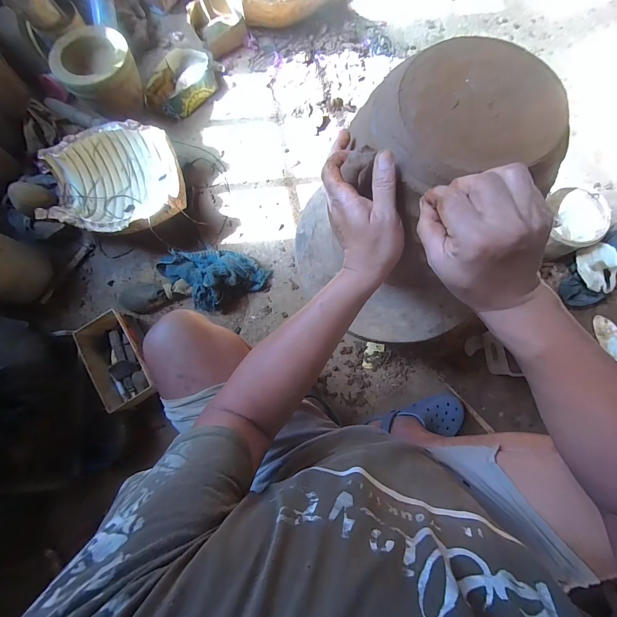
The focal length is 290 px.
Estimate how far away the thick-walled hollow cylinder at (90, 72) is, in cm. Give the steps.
Edges: (50, 72), (139, 72)
Actual size ≈ 26.1 cm
Size in the image = 139 - 50 = 89 px
Distance = focal length * actual size / size in the image = 290 * 26.1 / 89 = 85.0 cm
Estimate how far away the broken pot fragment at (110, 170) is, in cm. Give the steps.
Edges: (37, 209), (184, 209)
Actual size ≈ 42.3 cm
Size in the image = 184 - 37 = 147 px
Distance = focal length * actual size / size in the image = 290 * 42.3 / 147 = 83.4 cm
